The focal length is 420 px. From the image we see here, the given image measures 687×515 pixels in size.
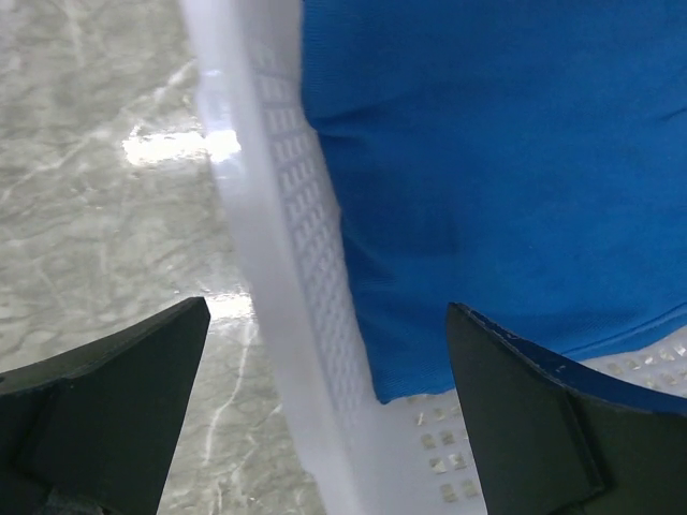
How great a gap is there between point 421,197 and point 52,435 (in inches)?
6.45

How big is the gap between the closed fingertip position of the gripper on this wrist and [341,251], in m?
0.06

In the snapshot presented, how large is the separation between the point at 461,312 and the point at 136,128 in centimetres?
18.3

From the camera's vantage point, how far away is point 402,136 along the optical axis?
18.5 centimetres

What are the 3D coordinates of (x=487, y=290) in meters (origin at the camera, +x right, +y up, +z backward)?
(0.074, -0.015, -0.213)

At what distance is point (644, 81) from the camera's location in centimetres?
19.2

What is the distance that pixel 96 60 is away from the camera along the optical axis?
200mm

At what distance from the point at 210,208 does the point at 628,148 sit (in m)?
0.22

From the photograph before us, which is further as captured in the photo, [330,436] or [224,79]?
[330,436]

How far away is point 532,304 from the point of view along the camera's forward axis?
219 mm

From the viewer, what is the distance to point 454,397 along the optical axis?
287mm

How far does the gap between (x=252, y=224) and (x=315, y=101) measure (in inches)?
2.73

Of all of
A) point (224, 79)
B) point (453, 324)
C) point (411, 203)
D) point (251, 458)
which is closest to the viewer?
point (224, 79)

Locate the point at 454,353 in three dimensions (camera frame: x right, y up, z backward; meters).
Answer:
(0.037, -0.030, -0.136)

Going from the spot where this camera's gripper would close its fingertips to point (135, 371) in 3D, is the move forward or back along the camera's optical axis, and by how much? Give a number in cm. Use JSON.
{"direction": "back", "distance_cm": 5.1}

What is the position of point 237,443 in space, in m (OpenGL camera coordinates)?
(-0.069, -0.122, -0.277)

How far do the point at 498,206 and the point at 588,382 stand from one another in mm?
139

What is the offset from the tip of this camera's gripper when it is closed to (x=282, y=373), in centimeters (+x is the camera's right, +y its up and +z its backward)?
(-1.5, -2.2, 0.3)

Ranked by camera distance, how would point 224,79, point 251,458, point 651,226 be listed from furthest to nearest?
1. point 251,458
2. point 651,226
3. point 224,79

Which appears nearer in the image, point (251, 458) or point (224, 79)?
point (224, 79)

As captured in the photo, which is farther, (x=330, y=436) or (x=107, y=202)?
(x=107, y=202)

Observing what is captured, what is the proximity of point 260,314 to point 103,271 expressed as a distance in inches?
5.55

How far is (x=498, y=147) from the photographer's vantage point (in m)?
0.20

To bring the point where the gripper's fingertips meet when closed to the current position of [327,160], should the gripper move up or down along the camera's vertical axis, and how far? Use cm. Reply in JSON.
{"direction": "up", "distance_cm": 6.3}

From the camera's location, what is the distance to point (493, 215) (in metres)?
0.20

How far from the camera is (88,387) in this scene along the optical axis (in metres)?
0.08

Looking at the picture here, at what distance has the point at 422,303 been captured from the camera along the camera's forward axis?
21.1cm
